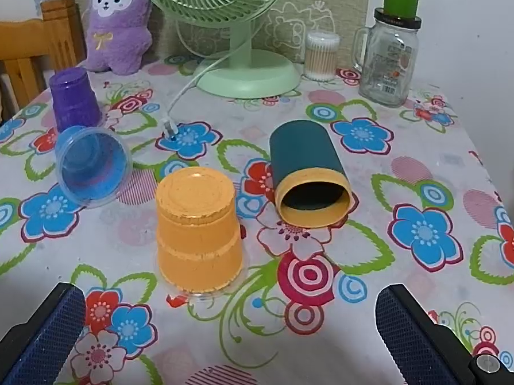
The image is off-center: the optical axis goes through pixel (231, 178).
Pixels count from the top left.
Roughly where is the purple plush toy relative to the camera, in millimetres? Use x right, y down, z forward for the axes and give x, y, z. Answer: -191, -290, 537
how far is the green lid from the camera along each axis (x right, y down, z forward)? give three numbers in millimetres. Answer: 238, -259, 399
